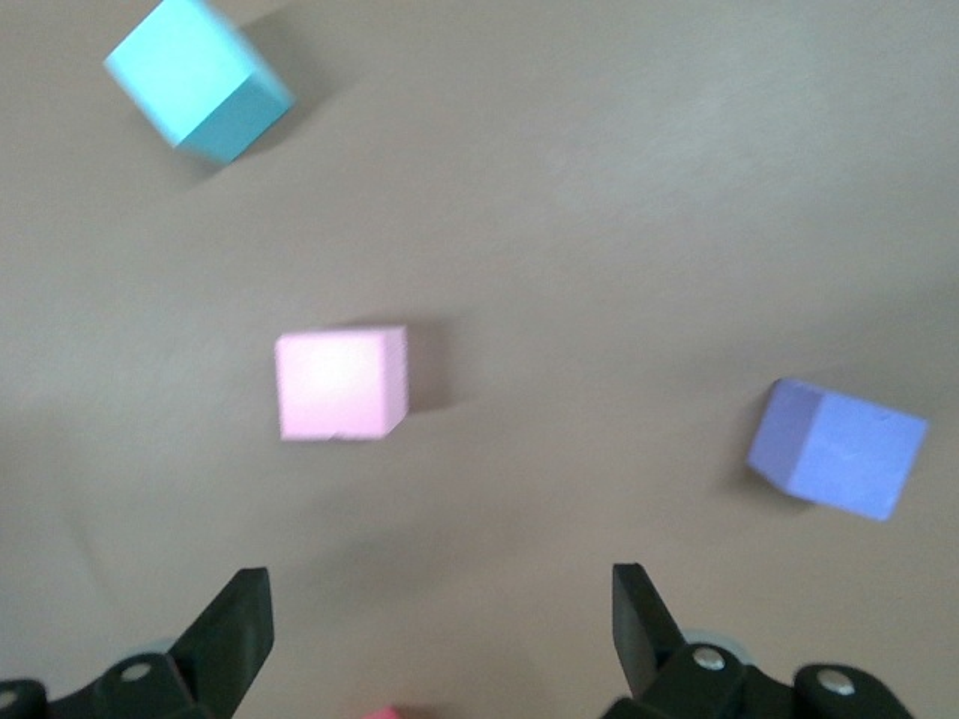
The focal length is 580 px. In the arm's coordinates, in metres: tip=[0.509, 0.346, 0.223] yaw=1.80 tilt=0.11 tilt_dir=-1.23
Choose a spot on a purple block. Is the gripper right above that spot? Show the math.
Purple block: at (836, 450)
Spot straight below the gripper: (501, 407)
Error right in the image ≈ 0.191 m
Error up in the image ≈ -0.014 m
Image right, in the arm's axes = (cos(yaw), sin(yaw)) = (cos(1.80), sin(1.80)) = (-0.227, 0.974)
Image up, in the arm's axes = (-sin(yaw), cos(yaw)) = (-0.974, -0.227)
Move = error right * image right + error up * image up = 0.191 * (-0.227, 0.974) + (-0.014) * (-0.974, -0.227) = (-0.030, 0.189) m
Target = tip + move = (0.509, 0.346) + (-0.030, 0.189) = (0.479, 0.535) m
Length of the move = sqrt((-0.030)^2 + 0.189^2) = 0.191 m
Lined up (within 0.02 m)? 0.191 >= 0.02, so no
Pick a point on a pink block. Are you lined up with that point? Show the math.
Pink block: at (340, 378)
Spot straight below the gripper: (501, 407)
Error right in the image ≈ -0.088 m
Error up in the image ≈ 0.030 m
Image right, in the arm's axes = (cos(yaw), sin(yaw)) = (cos(1.80), sin(1.80)) = (-0.227, 0.974)
Image up, in the arm's axes = (-sin(yaw), cos(yaw)) = (-0.974, -0.227)
Move = error right * image right + error up * image up = -0.088 * (-0.227, 0.974) + 0.030 * (-0.974, -0.227) = (-0.009, -0.093) m
Target = tip + move = (0.509, 0.346) + (-0.009, -0.093) = (0.500, 0.253) m
Length of the move = sqrt((-0.009)^2 + (-0.093)^2) = 0.093 m
Lined up (within 0.02 m)? 0.093 >= 0.02, so no
